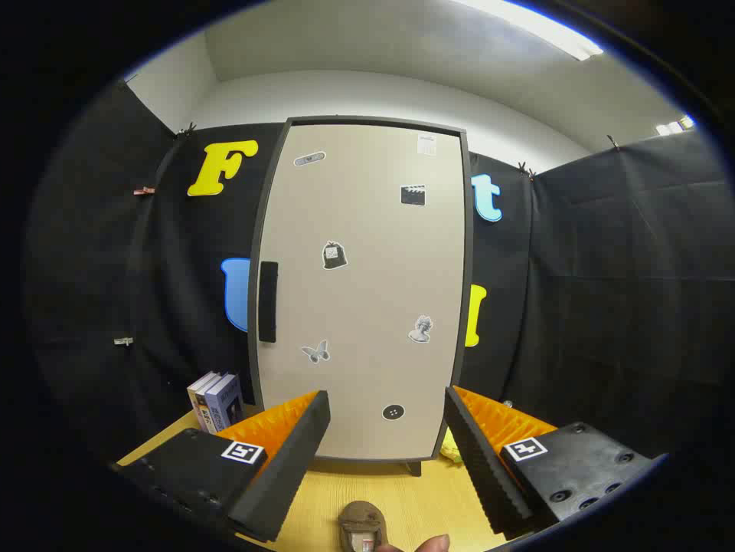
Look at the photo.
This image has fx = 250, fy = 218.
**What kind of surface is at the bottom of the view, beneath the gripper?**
It is a light, yellowish wood-look surface.

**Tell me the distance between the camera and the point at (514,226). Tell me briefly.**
107.4 cm, roughly.

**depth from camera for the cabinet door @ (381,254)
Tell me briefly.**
40.3 cm from the camera.

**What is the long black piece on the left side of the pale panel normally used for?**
Pulling the door open

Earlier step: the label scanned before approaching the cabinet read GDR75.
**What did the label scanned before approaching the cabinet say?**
GDR75

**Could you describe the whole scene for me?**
A two-jawed gripper with orange and black parts points toward a pale cabinet with a dark frame and several grey stickers on its front. Black curtains with big yellow and blue letters hang around it, and some books stand at the lower left. A brown shoe and a bit of someone's fingers show at the bottom.

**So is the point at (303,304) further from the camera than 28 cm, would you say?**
Yep

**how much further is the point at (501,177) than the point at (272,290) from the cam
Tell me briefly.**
70.2 cm more distance.

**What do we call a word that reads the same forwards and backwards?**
It is called a palindrome.

